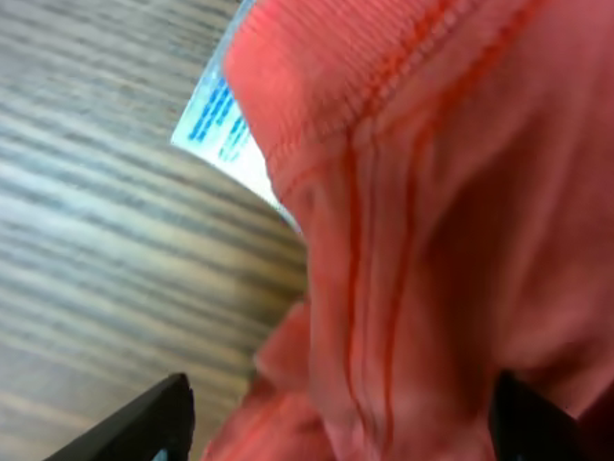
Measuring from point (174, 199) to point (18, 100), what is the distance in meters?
0.035

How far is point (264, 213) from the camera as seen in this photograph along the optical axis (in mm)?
102

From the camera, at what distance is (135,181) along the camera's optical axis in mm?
101

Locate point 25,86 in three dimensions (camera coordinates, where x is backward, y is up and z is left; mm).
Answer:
(-93, 28, 55)

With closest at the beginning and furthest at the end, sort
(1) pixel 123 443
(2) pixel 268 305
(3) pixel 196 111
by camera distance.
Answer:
(1) pixel 123 443, (3) pixel 196 111, (2) pixel 268 305

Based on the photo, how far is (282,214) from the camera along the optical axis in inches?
3.99

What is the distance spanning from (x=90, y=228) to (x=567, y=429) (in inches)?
4.08

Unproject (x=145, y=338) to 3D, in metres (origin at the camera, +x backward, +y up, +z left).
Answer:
(-0.121, -0.028, 0.042)

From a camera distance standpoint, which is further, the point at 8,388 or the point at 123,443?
the point at 8,388

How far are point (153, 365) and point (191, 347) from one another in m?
0.013

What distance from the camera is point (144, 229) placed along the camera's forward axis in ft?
0.347

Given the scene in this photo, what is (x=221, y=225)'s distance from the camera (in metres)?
0.104

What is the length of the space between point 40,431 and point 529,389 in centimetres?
14.0

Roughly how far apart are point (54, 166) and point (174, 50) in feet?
0.123

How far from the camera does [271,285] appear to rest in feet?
0.361

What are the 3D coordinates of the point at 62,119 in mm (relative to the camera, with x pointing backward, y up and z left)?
(-96, 23, 49)

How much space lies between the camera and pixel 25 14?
87 mm

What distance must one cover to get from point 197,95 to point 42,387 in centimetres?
9.7

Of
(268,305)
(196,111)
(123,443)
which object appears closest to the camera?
(123,443)

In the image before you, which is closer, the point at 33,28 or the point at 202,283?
the point at 33,28

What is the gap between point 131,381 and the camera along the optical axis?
0.421ft

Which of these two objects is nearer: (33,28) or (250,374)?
(33,28)

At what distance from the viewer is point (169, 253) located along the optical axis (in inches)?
4.26
